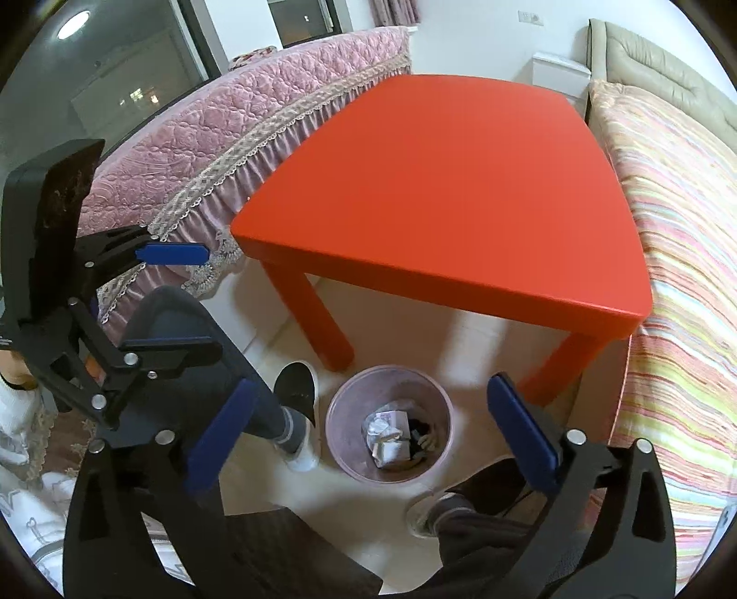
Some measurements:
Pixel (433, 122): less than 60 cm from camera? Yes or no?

Yes.

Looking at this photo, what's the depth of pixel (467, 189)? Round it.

0.29 m.

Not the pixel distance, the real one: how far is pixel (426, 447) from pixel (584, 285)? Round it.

0.46 m.

